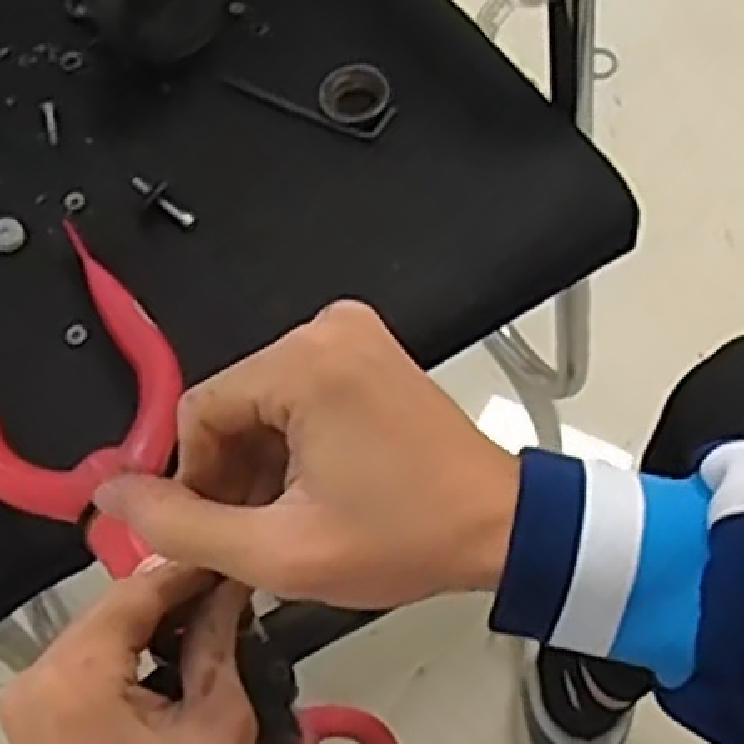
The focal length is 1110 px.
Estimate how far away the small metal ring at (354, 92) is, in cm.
71.9
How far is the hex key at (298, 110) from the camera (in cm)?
73.0
